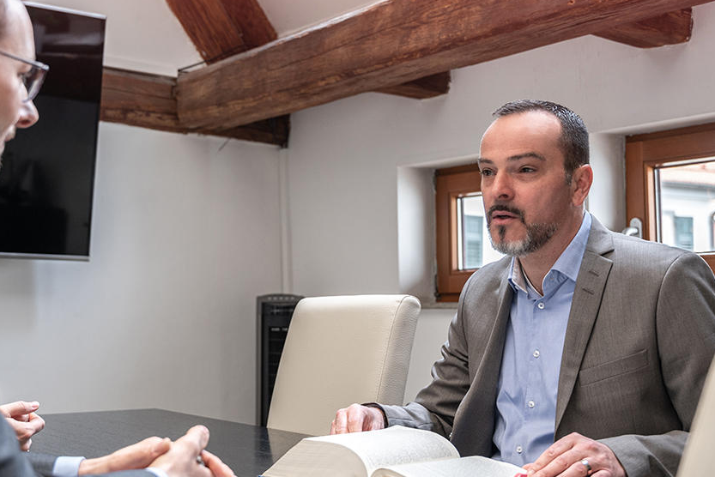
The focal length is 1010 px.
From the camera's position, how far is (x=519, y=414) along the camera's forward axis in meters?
2.03

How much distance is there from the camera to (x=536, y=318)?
2092 mm

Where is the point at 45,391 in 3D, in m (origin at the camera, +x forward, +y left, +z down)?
(4.34, 1.36, 0.67)

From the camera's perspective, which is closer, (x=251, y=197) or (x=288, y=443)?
(x=288, y=443)

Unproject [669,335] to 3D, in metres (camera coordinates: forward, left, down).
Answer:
(1.83, -0.55, 0.17)

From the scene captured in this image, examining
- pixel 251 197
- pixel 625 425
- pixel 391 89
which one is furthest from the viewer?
pixel 251 197

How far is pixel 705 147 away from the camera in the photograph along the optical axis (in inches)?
145

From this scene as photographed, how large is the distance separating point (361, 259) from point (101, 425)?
8.76 ft

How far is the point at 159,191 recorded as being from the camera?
481 centimetres

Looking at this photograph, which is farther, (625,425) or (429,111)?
(429,111)

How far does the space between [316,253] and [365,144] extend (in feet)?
2.07

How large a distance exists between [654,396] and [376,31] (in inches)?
84.7

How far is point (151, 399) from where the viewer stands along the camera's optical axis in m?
4.74

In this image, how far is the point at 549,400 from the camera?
6.54 ft

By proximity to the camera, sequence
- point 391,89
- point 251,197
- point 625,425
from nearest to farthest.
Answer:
1. point 625,425
2. point 391,89
3. point 251,197

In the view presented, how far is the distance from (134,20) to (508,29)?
7.23 feet

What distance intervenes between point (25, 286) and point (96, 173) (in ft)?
2.06

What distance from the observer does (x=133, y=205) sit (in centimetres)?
471

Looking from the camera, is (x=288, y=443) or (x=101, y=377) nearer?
(x=288, y=443)

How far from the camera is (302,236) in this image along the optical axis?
520 centimetres

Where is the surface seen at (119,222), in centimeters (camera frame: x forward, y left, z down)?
(466, 112, -7)

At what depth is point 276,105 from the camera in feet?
13.9

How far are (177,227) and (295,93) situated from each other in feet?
3.72
